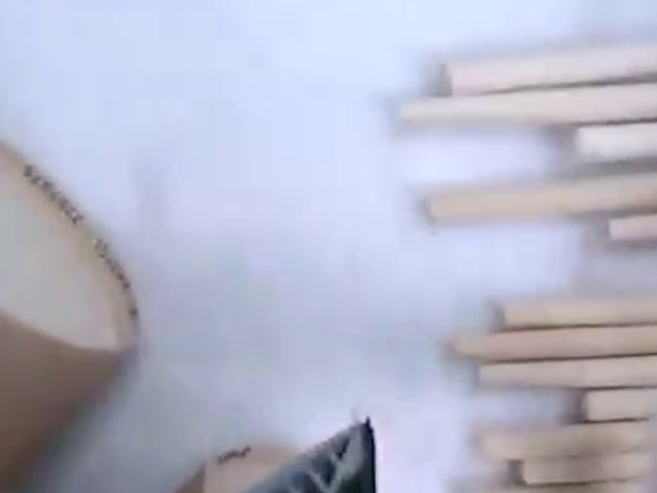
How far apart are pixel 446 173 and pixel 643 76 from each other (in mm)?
36

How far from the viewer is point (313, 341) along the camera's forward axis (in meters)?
0.151

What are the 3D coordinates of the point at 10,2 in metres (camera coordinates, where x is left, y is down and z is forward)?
(0.051, -0.039, 0.145)

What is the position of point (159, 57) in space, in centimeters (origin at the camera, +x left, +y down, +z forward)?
(2.7, -3.1, 14.4)

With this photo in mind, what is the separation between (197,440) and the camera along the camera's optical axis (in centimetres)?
15.8

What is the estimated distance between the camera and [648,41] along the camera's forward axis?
0.434ft

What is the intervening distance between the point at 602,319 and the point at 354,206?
0.157 feet

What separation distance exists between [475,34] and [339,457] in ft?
0.232

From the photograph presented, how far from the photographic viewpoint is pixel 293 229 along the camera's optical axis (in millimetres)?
147

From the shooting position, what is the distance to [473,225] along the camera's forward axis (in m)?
0.142

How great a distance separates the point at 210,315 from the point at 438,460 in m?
0.050

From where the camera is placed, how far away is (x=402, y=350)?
0.149 m

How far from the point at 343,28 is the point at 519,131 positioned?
0.033 meters

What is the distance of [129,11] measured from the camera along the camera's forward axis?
0.143 m

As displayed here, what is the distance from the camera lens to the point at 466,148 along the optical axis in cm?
14.0

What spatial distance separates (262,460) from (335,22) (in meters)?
0.078

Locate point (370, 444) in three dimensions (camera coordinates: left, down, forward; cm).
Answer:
(-0.6, 3.0, 12.4)

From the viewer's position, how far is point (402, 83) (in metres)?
0.139
